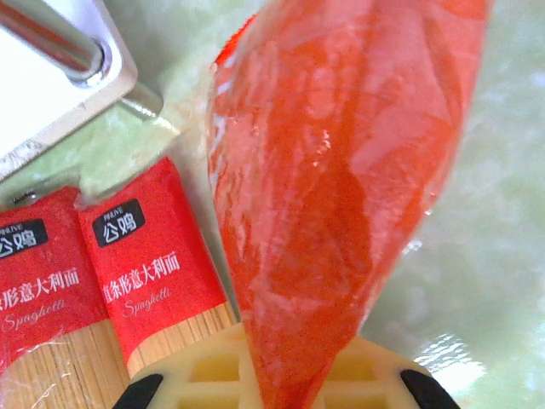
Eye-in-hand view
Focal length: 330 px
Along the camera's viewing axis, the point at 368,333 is 21 centimeters out.
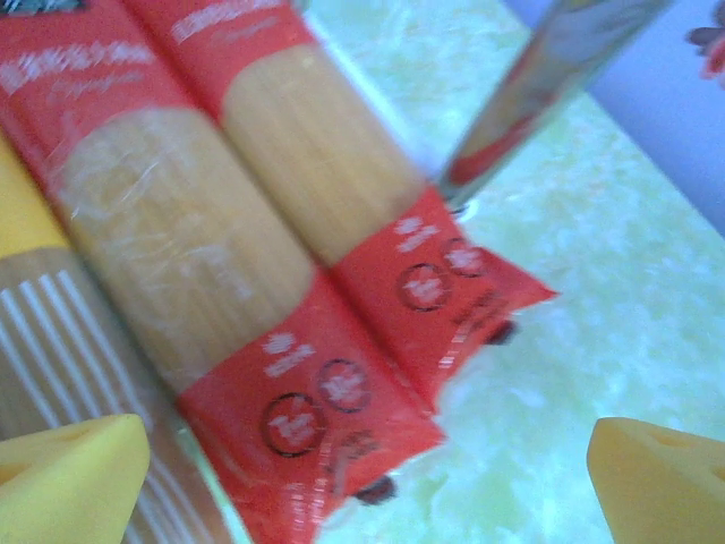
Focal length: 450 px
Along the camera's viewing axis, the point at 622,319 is 36 centimeters out.
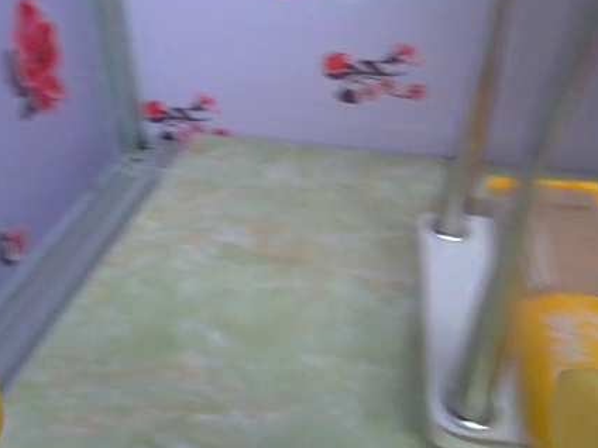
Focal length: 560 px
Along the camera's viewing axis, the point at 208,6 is 60 centimeters out.
